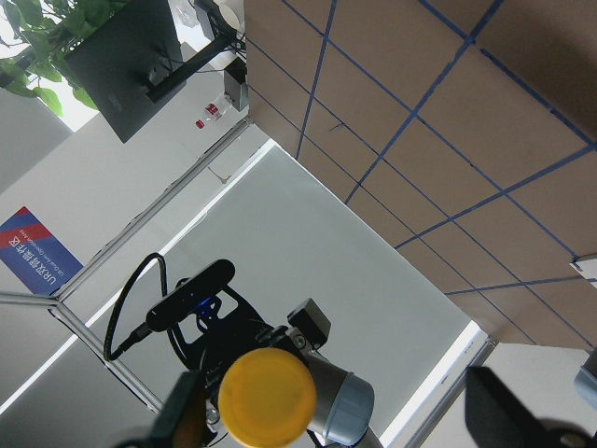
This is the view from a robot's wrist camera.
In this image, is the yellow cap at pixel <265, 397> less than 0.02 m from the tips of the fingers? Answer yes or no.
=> no
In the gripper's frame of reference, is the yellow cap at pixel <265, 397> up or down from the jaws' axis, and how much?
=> 0.021 m down
